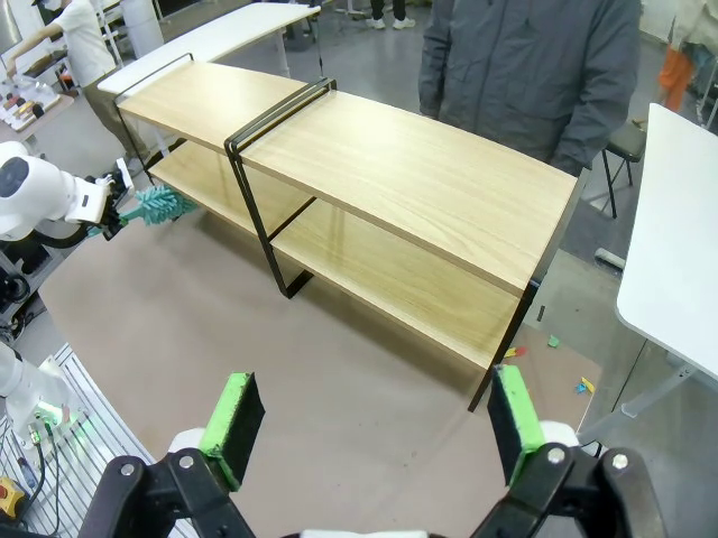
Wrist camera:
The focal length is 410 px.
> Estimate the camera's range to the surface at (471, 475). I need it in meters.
The camera is 0.556 meters from the surface at (471, 475).
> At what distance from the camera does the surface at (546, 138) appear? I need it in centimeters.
That's 77.1 centimeters.
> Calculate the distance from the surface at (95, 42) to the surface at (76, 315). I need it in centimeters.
Best guess: 200.1 centimeters.
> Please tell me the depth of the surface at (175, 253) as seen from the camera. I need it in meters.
Depth: 0.870 meters.
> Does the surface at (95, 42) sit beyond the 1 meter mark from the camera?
Yes.
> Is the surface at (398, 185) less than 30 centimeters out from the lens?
No.
